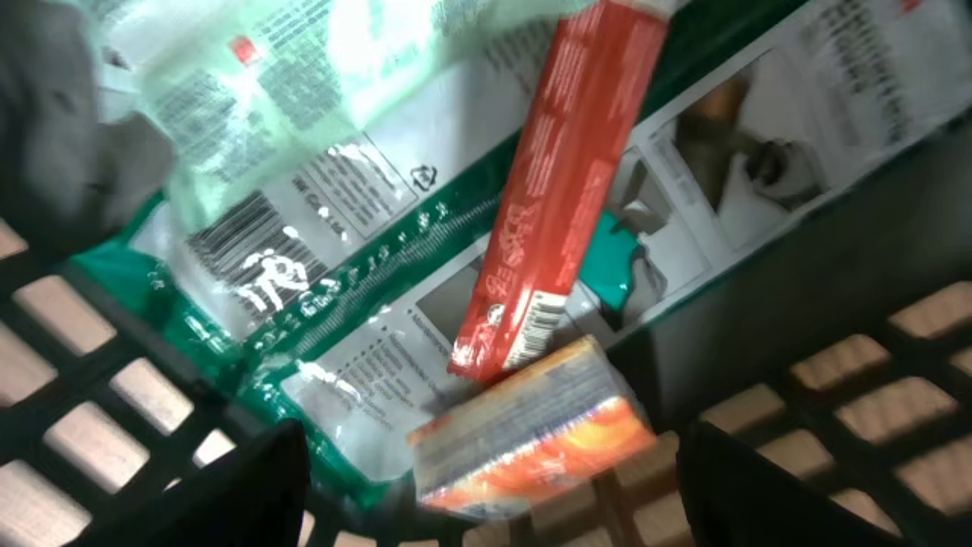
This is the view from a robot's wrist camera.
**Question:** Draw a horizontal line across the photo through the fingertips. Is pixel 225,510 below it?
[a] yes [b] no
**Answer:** [a] yes

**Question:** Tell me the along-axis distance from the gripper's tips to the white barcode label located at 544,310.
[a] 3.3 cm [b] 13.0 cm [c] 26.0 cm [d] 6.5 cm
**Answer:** [d] 6.5 cm

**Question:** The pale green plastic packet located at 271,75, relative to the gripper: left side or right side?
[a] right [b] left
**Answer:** [b] left

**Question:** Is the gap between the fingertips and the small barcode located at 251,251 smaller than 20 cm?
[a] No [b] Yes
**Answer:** [b] Yes

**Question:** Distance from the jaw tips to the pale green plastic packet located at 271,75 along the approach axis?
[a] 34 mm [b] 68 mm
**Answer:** [b] 68 mm

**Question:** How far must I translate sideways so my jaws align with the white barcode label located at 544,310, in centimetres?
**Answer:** Right by 1.8 cm

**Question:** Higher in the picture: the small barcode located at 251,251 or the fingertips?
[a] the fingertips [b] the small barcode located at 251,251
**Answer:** [b] the small barcode located at 251,251

